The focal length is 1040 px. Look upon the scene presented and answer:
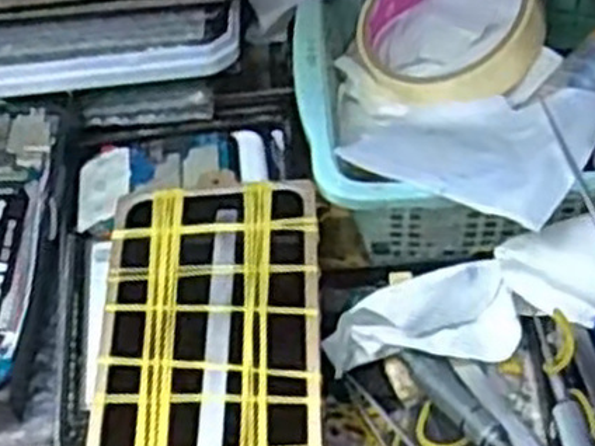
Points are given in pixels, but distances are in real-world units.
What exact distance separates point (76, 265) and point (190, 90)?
0.351ft

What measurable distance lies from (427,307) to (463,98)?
106mm

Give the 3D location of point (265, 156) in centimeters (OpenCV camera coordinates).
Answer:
(-1.4, -3.1, 48.1)

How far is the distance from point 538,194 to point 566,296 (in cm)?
5.3

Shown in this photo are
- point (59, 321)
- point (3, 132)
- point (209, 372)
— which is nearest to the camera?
point (209, 372)

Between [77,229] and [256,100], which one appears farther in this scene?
[256,100]

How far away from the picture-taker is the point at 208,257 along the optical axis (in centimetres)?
42.5

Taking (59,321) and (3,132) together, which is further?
(3,132)

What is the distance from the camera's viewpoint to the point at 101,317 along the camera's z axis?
41.8cm

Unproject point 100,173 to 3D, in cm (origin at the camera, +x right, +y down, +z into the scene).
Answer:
(-8.9, -2.3, 47.6)

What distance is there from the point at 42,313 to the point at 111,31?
137mm

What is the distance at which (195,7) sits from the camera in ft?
1.60

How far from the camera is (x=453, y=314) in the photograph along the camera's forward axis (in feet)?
1.43

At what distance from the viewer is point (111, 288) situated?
424mm

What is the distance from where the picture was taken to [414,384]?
0.43 m

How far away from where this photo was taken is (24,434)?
0.40m

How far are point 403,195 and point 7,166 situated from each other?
18.0 cm

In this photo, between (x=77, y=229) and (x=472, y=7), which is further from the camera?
(x=472, y=7)

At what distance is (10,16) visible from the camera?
0.49m

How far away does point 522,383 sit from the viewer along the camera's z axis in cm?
43.1

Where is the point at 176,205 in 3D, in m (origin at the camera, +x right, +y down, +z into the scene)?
(-0.051, -0.007, 0.441)

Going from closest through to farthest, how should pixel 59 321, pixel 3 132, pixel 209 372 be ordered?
pixel 209 372 < pixel 59 321 < pixel 3 132
